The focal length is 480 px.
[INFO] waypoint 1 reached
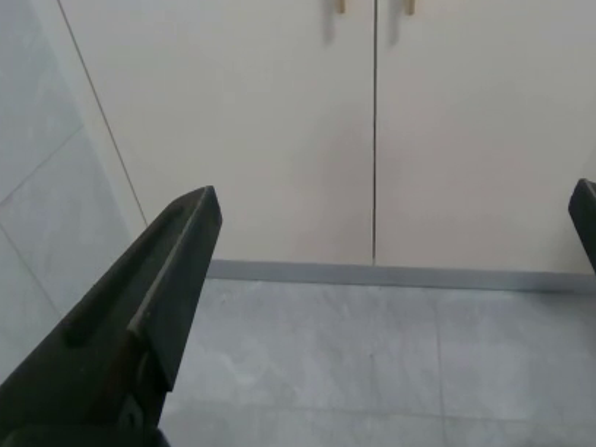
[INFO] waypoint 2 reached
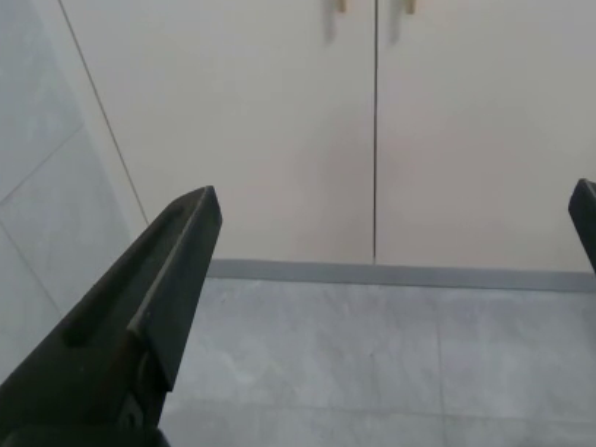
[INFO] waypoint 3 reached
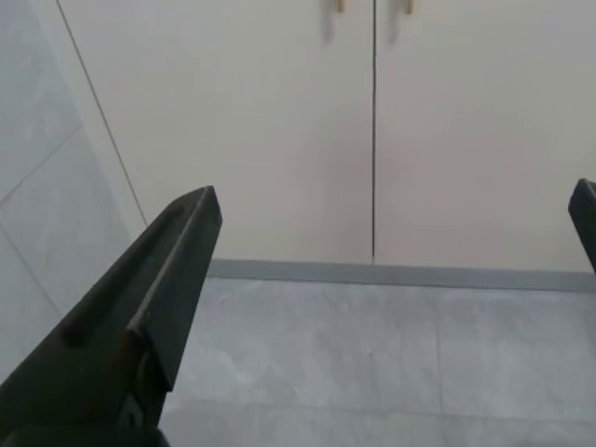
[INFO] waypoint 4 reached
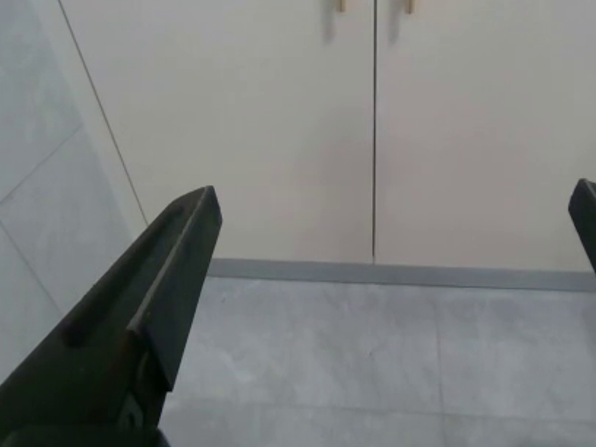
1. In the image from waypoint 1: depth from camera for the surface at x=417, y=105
66.0 centimetres.
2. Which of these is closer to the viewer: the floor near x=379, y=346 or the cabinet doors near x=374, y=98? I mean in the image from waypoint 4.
The cabinet doors.
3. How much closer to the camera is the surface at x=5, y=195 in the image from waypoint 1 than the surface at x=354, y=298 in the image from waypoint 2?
34.1 centimetres.
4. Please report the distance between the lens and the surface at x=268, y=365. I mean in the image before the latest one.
89.0 centimetres.
